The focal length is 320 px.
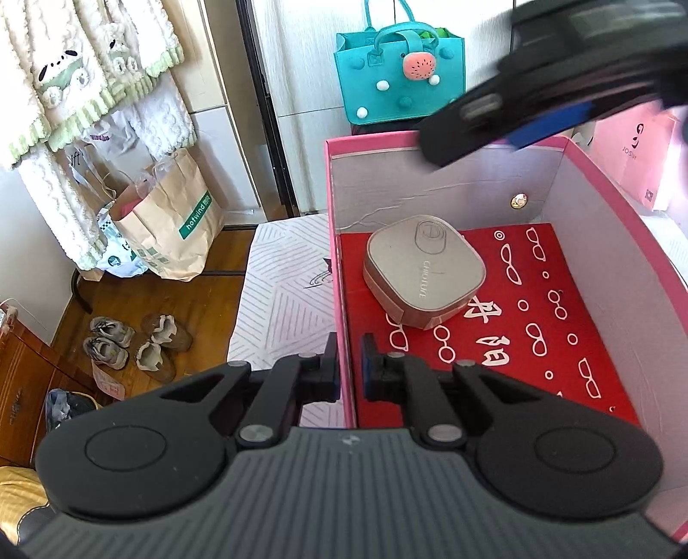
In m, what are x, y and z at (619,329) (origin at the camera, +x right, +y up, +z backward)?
(0.203, -0.048, -0.172)

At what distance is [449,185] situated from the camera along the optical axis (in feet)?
0.809

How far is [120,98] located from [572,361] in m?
0.906

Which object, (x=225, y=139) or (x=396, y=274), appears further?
(x=225, y=139)

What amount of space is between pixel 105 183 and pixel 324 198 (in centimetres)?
94.0

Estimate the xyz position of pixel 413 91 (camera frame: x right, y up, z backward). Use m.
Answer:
(0.149, 0.396, -0.652)

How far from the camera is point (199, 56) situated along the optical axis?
0.746 m

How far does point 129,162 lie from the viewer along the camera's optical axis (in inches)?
38.75

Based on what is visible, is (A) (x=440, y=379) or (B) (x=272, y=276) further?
(B) (x=272, y=276)

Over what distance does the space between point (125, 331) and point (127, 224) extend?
0.463 meters

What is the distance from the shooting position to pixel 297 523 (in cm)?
3.7

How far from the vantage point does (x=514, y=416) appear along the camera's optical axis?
0.193 ft

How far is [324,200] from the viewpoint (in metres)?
1.117

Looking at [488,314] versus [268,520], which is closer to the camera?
[268,520]

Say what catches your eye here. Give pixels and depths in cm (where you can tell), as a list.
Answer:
- beige rounded-square case [423, 271]: 20.2 cm
- paper bag [172, 228]: 83.1 cm
- pink box [623, 202]

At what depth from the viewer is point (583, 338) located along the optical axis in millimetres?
194

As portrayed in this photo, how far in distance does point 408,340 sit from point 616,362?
17.0 cm

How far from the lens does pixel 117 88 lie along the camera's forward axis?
51.6 centimetres
